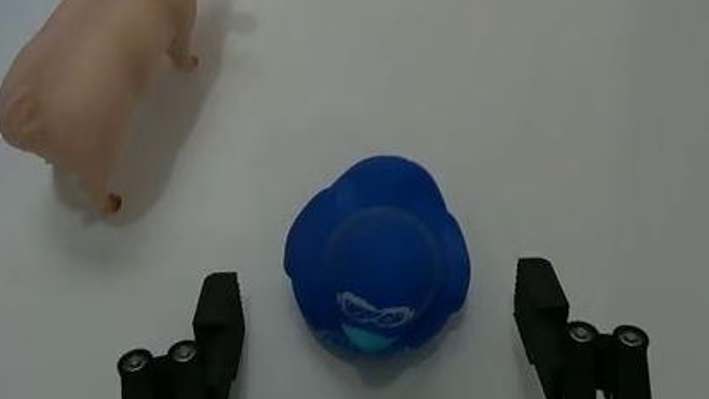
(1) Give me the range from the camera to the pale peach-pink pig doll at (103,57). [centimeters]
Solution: 16.2 centimeters
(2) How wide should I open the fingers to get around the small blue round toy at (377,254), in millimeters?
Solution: 47 millimeters
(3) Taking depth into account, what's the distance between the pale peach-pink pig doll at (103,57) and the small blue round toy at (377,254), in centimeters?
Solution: 8.0 centimeters
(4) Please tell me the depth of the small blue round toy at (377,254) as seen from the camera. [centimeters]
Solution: 15.0 centimeters
